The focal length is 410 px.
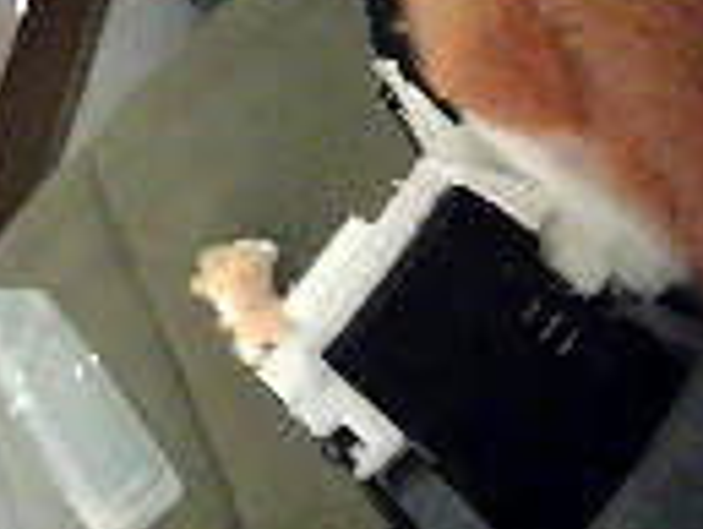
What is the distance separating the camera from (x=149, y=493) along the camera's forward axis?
0.395 meters

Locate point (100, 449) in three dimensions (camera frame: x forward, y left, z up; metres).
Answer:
(0.377, 0.272, -0.214)

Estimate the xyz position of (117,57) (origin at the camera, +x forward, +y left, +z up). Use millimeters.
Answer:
(3921, 2303, 2453)

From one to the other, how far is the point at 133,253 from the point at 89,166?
0.580 ft

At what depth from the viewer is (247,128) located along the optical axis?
0.500 m

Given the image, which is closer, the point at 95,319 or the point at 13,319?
the point at 13,319

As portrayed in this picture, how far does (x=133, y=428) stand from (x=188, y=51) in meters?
0.534

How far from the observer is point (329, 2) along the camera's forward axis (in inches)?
19.36

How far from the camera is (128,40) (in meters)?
3.994

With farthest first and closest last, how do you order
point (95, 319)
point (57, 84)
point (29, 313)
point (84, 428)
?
point (57, 84), point (95, 319), point (29, 313), point (84, 428)

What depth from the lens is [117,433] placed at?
425 mm

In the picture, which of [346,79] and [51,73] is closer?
[346,79]

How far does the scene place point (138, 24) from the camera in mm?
4063

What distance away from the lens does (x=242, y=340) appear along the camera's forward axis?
0.399 m

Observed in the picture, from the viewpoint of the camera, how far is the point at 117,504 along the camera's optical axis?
336 millimetres

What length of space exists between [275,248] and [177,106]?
25.7 cm

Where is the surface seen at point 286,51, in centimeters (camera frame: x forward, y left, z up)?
(49.7, 5.9, 26.1)

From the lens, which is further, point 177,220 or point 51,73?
point 51,73

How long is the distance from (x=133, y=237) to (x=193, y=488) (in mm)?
368

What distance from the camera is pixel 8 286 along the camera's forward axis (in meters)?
0.582

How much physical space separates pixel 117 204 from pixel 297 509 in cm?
49.0

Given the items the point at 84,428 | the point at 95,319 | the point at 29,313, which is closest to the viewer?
the point at 84,428

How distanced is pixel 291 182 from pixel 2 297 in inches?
16.76
